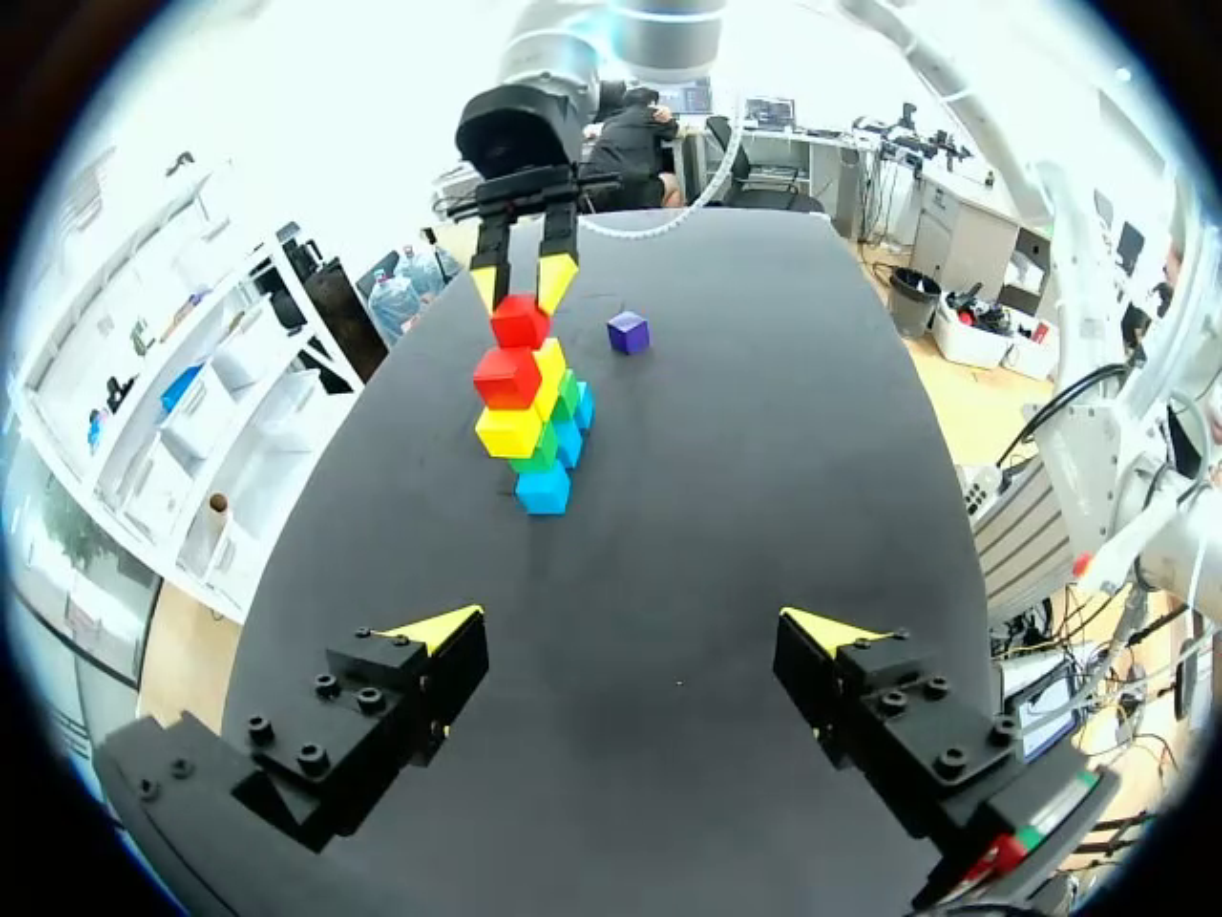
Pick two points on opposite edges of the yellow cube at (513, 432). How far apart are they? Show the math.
Physical span ~ 4.0 cm
Edges: (480, 435), (541, 430)
Apparent span = sqrt((541 - 480)**2 + (435 - 430)**2) = 61 px
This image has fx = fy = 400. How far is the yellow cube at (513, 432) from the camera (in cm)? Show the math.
Depth = focal length * physical span / apparent span = 400 * 4.0 / 61 = 26.2 cm
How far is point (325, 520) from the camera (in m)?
0.33
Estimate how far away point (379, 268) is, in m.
1.86
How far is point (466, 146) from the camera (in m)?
0.19
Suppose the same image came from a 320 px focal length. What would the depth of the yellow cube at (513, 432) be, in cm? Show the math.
Depth = focal length * physical span / apparent span = 320 * 4.0 / 61 = 21.0 cm
